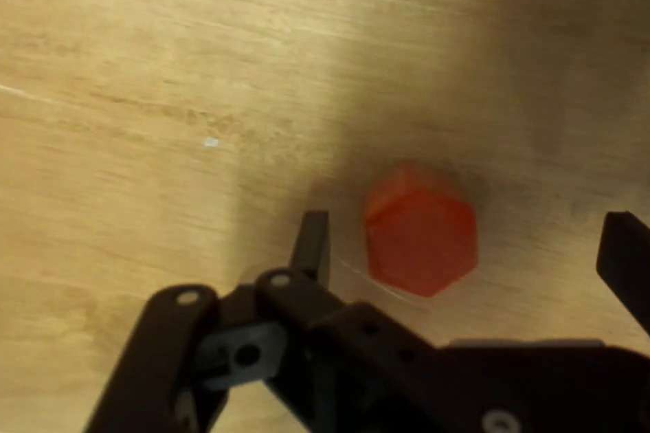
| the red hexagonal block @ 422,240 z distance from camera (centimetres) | 15 |
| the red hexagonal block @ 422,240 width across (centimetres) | 3 |
